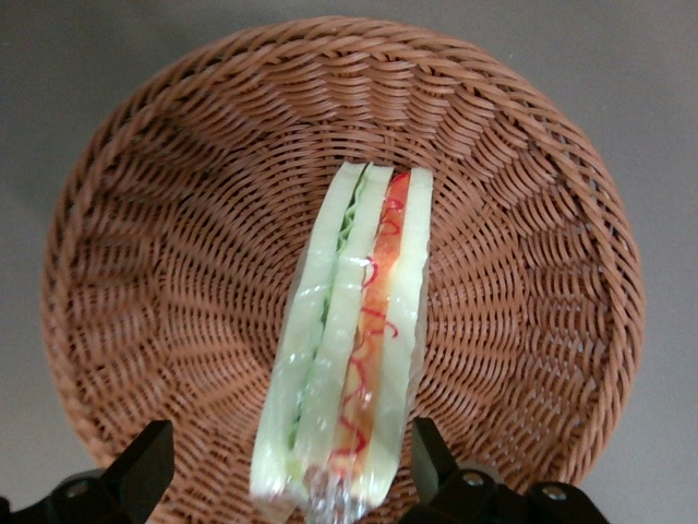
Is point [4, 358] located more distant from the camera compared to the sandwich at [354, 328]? yes
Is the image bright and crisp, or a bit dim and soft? A bit dim and soft
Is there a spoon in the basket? No, there is no spoon in the basket.
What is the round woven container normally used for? Holding or carrying things
